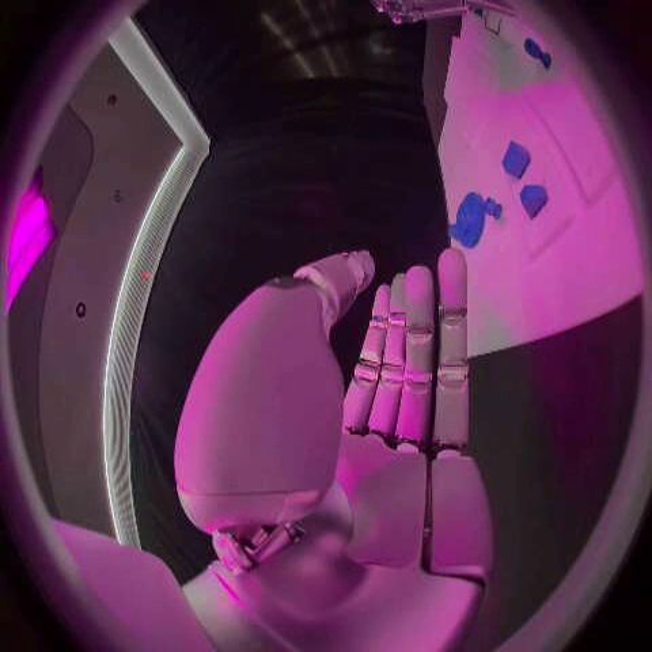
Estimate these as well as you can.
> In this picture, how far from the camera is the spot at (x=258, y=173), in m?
about 0.919 m
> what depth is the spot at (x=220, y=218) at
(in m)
about 0.889 m
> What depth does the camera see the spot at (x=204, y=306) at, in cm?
about 77.7 cm
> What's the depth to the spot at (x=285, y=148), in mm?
about 931 mm
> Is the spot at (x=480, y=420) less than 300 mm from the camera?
yes
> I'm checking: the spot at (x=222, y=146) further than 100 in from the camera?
no
